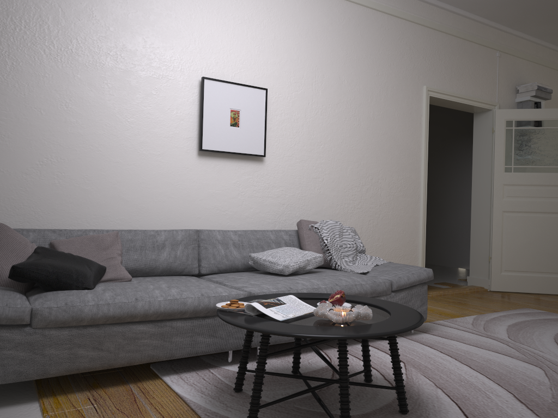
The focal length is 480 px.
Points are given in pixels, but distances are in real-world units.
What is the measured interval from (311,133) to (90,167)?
6.28 feet

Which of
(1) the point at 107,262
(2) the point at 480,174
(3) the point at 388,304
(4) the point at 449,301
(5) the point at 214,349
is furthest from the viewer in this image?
(2) the point at 480,174

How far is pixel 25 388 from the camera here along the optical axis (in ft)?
7.79

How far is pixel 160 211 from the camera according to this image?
363cm

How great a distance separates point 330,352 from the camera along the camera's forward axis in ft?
9.95

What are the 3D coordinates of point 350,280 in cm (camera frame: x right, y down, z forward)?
(35, 48, 324)

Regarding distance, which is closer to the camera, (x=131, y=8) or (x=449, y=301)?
(x=131, y=8)

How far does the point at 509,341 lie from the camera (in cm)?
343

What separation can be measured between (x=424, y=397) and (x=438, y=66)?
3949 mm

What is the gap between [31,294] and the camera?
2.50 metres

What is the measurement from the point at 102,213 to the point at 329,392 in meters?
2.05

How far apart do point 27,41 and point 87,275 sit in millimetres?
1692

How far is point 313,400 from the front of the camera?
2.26 metres

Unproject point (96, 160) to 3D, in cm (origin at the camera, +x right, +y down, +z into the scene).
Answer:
(-142, -35, 338)

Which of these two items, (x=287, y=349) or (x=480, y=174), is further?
(x=480, y=174)

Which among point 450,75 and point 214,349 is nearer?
point 214,349

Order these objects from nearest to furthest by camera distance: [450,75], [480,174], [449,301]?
[449,301]
[450,75]
[480,174]

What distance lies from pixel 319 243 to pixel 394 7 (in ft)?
8.81

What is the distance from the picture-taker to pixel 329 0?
4.47 m

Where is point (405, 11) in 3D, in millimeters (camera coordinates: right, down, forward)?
(1101, -2044, 4982)

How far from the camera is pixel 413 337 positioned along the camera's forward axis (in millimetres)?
3462

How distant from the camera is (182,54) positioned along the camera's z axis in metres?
3.71

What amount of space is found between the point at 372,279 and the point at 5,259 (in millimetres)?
2225
